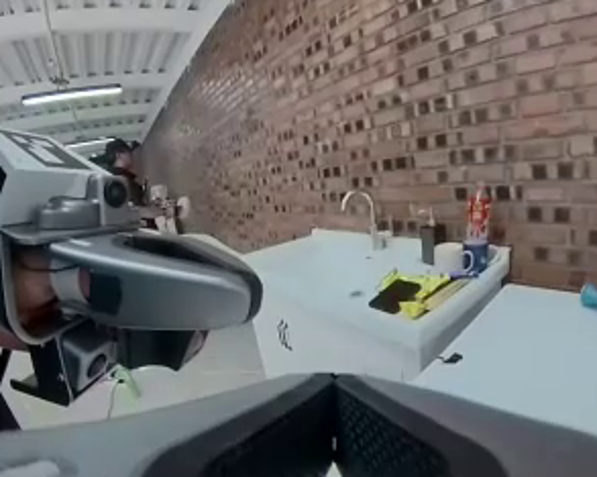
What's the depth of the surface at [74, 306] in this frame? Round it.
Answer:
Approx. 15 centimetres
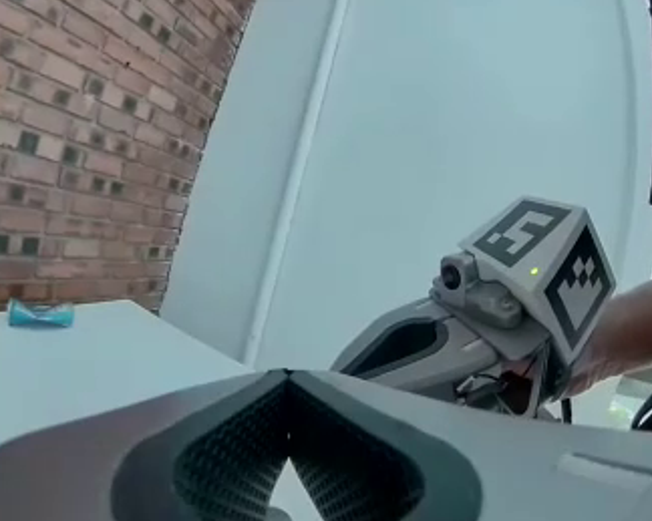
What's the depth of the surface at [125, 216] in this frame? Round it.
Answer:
Approx. 77 centimetres
